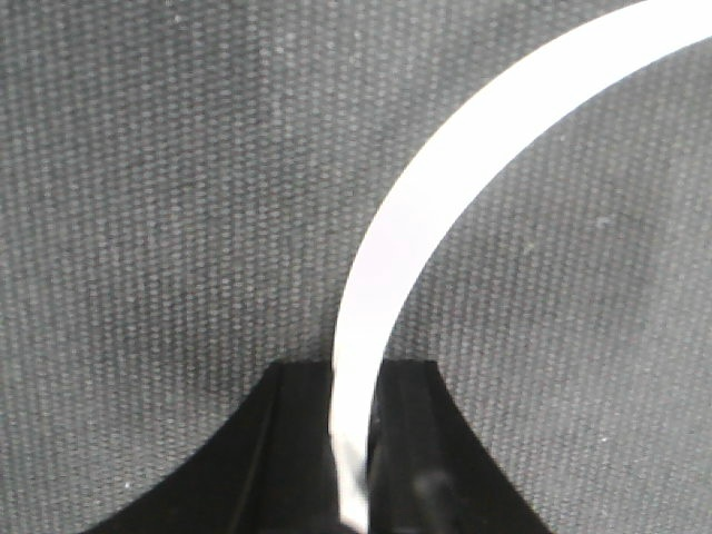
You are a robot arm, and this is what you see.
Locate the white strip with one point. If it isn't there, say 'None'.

(445,168)

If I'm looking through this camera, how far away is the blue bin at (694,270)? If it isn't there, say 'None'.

None

